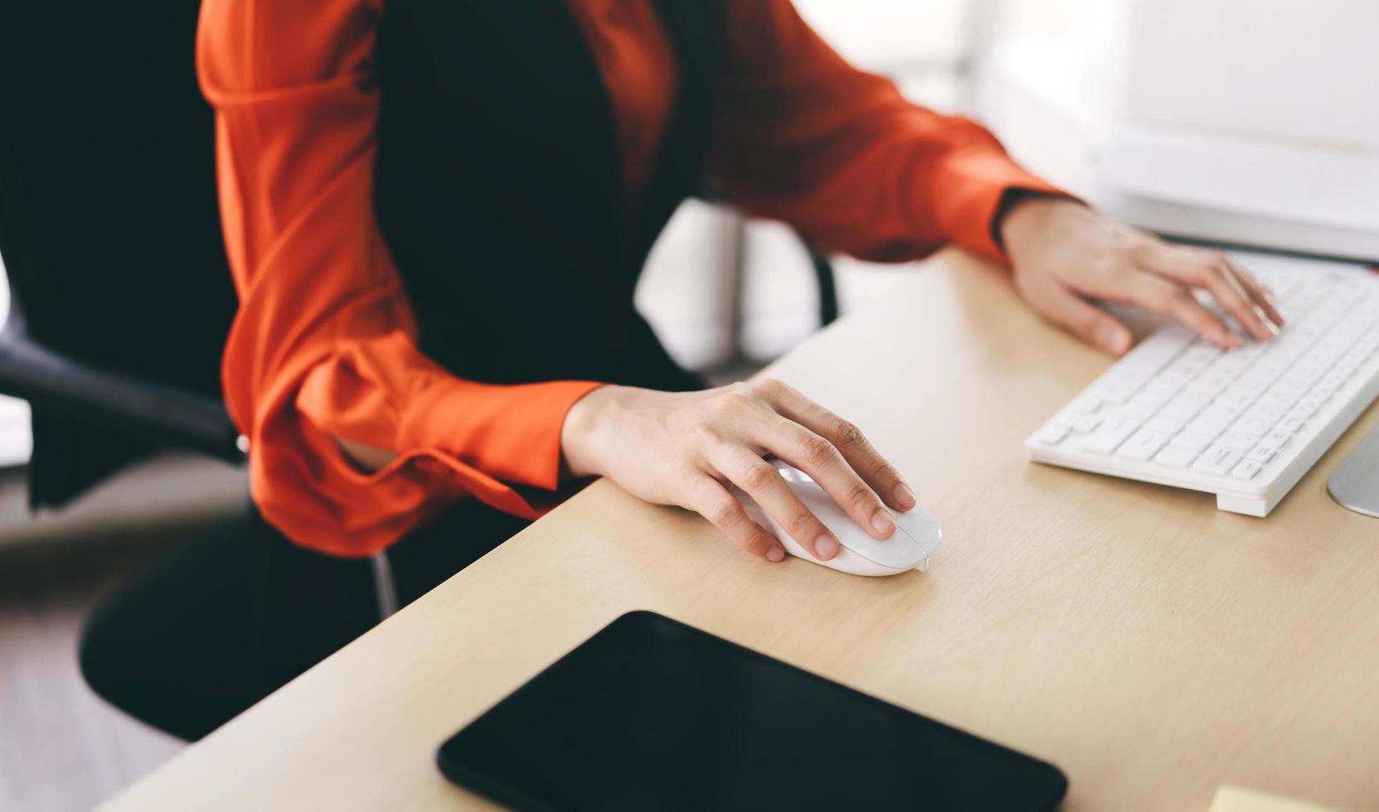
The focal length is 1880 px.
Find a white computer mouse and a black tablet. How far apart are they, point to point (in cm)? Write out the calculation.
White computer mouse: at (852, 537), depth ~ 92.2 cm
Black tablet: at (724, 739), depth ~ 80.5 cm
Gap in the image plane ~ 10.2 cm
Depth gap = 92.2 - 80.5 = 11.7 cm
Distance = sqrt(gap in the image plane**2 + depth gap**2) = sqrt(10.2**2 + 11.7**2) = 15.5 cm
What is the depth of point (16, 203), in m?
1.211
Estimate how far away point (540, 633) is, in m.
0.885
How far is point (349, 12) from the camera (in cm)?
109.0
